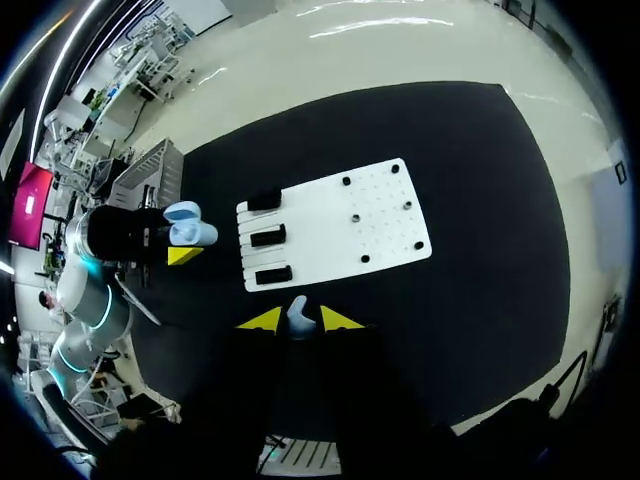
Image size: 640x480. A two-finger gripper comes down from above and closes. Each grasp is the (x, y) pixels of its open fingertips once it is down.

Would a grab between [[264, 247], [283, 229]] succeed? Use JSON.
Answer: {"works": false, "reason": "too_narrow"}

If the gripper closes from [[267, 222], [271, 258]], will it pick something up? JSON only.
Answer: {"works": true}

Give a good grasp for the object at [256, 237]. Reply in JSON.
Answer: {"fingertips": [[272, 226], [275, 251]]}

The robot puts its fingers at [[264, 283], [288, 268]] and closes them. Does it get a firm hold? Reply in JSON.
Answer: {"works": false, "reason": "too_narrow"}

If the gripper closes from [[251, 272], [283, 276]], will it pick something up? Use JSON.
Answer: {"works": false, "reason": "finger_hits_object"}

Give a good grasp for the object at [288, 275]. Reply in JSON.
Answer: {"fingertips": [[277, 262], [281, 289]]}

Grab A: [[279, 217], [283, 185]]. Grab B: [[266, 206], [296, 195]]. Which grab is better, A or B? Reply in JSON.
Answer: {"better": "A", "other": "finger_hits_object"}

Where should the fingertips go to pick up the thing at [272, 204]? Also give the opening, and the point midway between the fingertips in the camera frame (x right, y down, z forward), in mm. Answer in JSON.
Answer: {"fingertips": [[249, 215], [290, 191]], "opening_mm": 82, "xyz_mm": [-64, -49, 344]}

